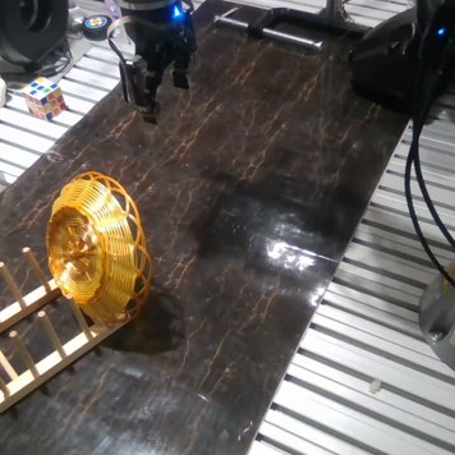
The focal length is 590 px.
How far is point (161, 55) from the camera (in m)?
0.746
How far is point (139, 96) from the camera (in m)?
0.740
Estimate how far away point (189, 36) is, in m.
0.804
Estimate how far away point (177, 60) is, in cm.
82.6
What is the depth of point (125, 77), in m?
0.729
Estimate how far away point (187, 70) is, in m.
0.831
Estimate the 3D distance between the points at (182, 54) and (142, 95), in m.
0.093
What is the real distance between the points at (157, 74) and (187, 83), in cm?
9.8
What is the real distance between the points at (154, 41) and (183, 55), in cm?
8.4
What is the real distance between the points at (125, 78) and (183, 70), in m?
0.124
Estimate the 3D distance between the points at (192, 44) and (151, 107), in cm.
11.5
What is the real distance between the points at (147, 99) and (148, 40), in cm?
7.7
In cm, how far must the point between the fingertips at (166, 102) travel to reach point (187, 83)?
4.4
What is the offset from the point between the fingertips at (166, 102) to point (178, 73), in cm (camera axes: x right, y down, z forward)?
1.5, -4.4, 1.0
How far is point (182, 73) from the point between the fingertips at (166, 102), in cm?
4.8
